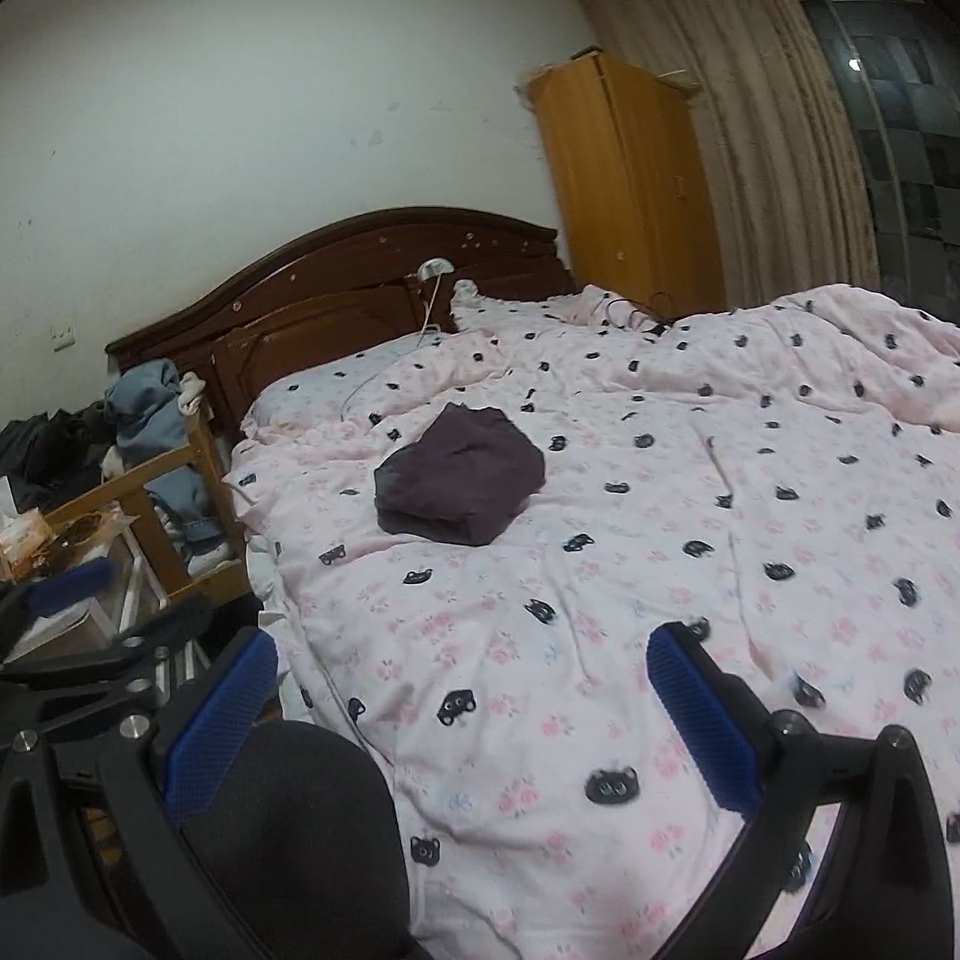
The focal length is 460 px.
- How do I get the headboard at pixel <340, 288> to the location of the garment at pixel <459, 484>? Answer in camera directions: left/right, up/down, forward/back.
A: 0.391m to the right / 0.660m down / 0.804m back
B: 0.391m to the left / 0.660m down / 0.804m back
C: 0.391m to the left / 0.660m up / 0.804m back
D: 0.391m to the right / 0.660m up / 0.804m back
- A
- Is the garment at pixel <459, 484> too wide for a 0.44m grip?
A: Yes
B: No
- B
